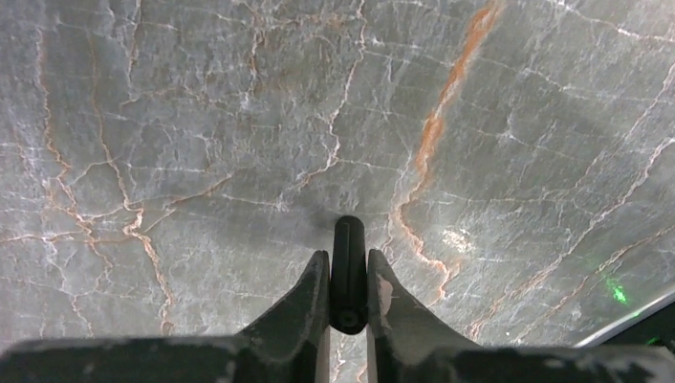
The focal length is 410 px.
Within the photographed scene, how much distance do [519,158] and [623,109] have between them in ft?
0.114

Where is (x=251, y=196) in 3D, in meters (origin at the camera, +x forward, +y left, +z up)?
(0.142, 0.029, -0.002)

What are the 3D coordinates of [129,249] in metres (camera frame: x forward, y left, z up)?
(0.153, 0.076, -0.021)

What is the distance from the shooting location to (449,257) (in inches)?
6.54

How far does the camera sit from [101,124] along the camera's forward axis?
0.123 meters

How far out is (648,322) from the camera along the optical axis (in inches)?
7.99

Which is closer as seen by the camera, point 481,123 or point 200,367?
point 200,367

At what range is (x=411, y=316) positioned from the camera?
0.086 metres

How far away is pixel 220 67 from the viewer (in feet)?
0.374

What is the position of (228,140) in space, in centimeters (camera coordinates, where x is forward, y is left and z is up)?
(12.8, 3.3, 1.5)

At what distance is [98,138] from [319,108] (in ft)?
0.216

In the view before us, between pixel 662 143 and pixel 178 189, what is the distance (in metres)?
0.165

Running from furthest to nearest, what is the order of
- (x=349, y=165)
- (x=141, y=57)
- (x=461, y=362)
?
(x=349, y=165) → (x=141, y=57) → (x=461, y=362)

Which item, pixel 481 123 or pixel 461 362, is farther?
pixel 481 123

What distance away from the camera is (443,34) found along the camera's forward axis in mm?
112

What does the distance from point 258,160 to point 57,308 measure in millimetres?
114

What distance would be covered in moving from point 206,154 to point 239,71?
0.098 feet

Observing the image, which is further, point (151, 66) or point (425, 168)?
point (425, 168)

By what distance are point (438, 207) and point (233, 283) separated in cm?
8.7

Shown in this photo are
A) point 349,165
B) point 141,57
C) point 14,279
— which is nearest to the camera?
point 141,57

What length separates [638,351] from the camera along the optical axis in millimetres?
33

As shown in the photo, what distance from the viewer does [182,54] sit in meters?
0.112

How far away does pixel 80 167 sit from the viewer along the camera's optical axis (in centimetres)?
13.1
